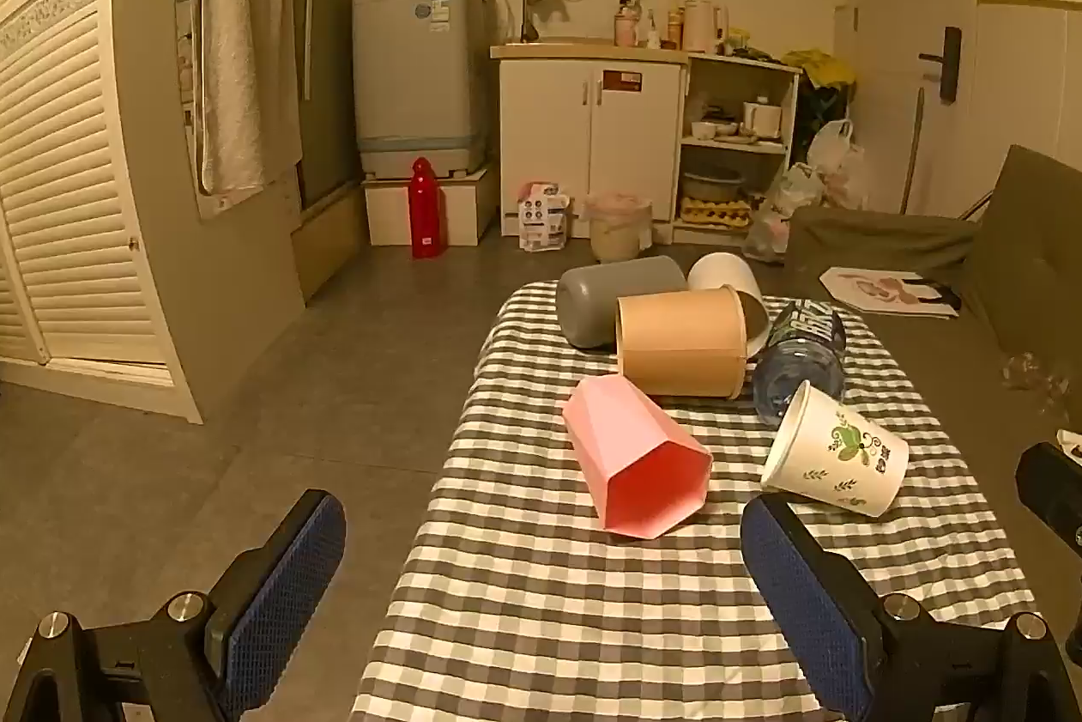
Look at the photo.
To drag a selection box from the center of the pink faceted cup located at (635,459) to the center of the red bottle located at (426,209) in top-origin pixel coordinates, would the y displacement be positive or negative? Negative.
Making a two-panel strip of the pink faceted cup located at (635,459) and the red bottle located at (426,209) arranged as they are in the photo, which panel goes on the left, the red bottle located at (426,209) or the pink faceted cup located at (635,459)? The red bottle.
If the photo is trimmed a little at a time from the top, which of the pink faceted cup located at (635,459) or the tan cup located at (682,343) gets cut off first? The tan cup.
